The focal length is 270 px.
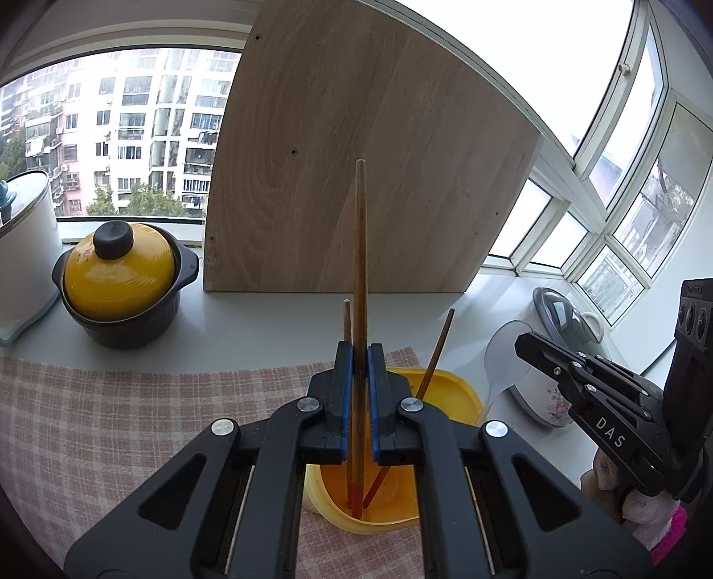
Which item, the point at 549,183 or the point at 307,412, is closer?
the point at 307,412

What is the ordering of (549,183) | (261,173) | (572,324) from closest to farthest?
1. (261,173)
2. (572,324)
3. (549,183)

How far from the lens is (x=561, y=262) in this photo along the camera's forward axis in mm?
1203

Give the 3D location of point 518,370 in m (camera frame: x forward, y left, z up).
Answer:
(0.162, -0.113, -0.063)

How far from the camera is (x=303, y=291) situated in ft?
1.384

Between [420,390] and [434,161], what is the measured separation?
12.46 inches

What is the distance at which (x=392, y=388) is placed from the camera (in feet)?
0.296

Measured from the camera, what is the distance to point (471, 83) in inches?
11.73

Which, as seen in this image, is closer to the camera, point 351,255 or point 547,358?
point 547,358

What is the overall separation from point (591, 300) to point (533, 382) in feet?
4.789

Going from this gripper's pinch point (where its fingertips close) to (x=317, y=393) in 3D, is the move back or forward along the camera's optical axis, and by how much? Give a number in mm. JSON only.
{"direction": "back", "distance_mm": 44}

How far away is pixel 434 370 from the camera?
0.659ft

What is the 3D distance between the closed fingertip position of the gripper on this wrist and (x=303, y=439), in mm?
65

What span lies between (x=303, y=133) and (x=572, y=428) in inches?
29.47

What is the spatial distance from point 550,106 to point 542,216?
402 millimetres

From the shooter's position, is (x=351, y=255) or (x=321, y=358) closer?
(x=321, y=358)

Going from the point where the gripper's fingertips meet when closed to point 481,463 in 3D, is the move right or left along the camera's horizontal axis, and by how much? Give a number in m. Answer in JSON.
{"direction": "right", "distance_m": 0.036}

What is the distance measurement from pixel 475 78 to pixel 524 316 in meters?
0.405

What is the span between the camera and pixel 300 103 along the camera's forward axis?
0.249 metres

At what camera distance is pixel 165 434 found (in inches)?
7.49

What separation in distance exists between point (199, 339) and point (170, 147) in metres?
0.288

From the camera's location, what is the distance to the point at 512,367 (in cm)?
16.5

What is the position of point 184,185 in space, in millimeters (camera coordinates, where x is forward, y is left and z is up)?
(360, 279, 154)

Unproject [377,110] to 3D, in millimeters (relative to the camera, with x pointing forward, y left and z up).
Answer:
(288, -23, 207)

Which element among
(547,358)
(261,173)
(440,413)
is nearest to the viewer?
(440,413)

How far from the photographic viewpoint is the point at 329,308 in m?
0.422

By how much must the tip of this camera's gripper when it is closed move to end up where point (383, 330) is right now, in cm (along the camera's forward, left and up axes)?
(30.0, -4.1, -4.3)
